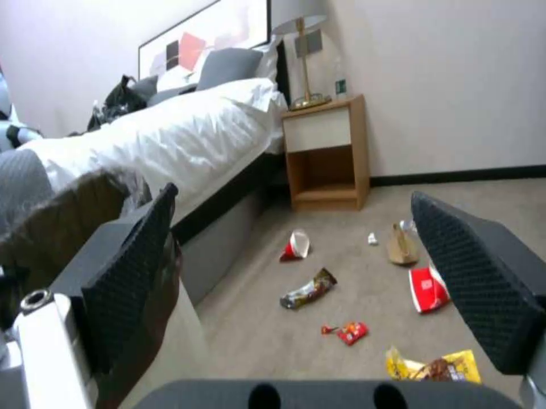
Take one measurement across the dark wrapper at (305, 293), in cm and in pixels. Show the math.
Actual size: about 17.9 cm
Endpoints: (286, 308), (332, 275)
Size in the image = sqrt((332 - 286)^2 + (308 - 275)^2) = 57 px
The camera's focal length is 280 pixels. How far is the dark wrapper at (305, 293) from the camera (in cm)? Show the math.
Distance from the camera = focal length * actual size / size in the image = 280 * 17.9 / 57 = 87.9 cm
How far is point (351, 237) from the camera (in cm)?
123.2
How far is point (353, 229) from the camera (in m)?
1.289
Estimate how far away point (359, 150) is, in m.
1.472
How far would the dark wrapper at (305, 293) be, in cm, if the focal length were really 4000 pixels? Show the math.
Distance from the camera = focal length * actual size / size in the image = 4000 * 17.9 / 57 = 1256.1 cm
